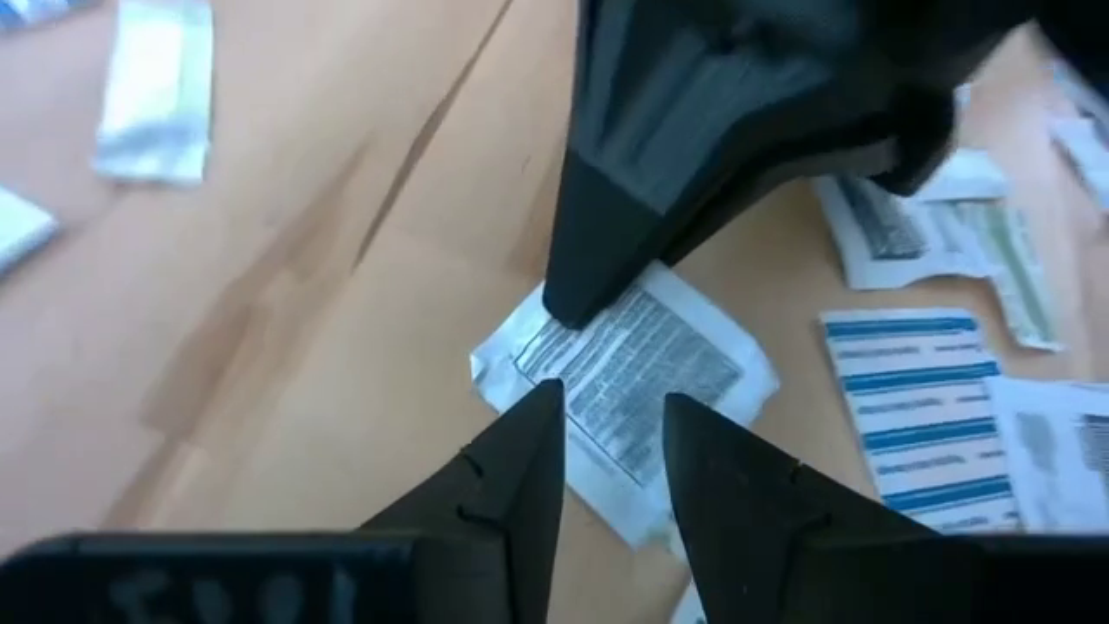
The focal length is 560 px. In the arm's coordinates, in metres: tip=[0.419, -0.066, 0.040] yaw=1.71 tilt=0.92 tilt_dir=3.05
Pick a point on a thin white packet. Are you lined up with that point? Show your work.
Thin white packet: at (151, 132)
Going straight down, the gripper lands at: (580, 445)
Error right in the image ~ -0.108 m
Error up in the image ~ 0.069 m
Image right, in the arm's axes = (cos(yaw), sin(yaw)) = (cos(1.71), sin(1.71)) = (-0.139, 0.990)
Image up, in the arm's axes = (-sin(yaw), cos(yaw)) = (-0.990, -0.139)
Move = error right * image right + error up * image up = -0.108 * (-0.139, 0.990) + 0.069 * (-0.990, -0.139) = (-0.053, -0.117) m
New position = tip + move = (0.419, -0.066) + (-0.053, -0.117) = (0.366, -0.183) m
Distance to move = sqrt((-0.053)**2 + (-0.117)**2) = 0.128 m
Lined up (within 0.02 m)? 0.128 >= 0.02, so no
